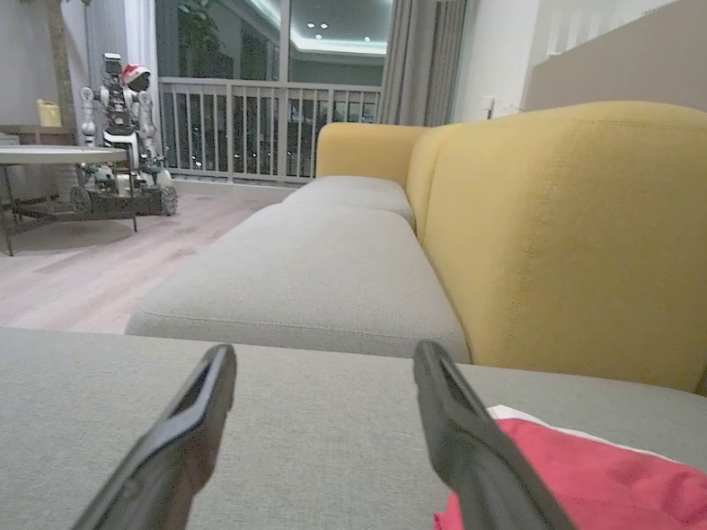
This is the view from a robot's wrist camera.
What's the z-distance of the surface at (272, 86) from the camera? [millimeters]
4062 mm
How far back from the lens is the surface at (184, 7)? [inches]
159.2 in
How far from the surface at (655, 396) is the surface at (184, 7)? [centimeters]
466.1 cm
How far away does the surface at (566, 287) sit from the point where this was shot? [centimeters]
61.6 cm
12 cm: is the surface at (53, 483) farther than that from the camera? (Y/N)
Y
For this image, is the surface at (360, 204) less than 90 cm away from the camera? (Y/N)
N
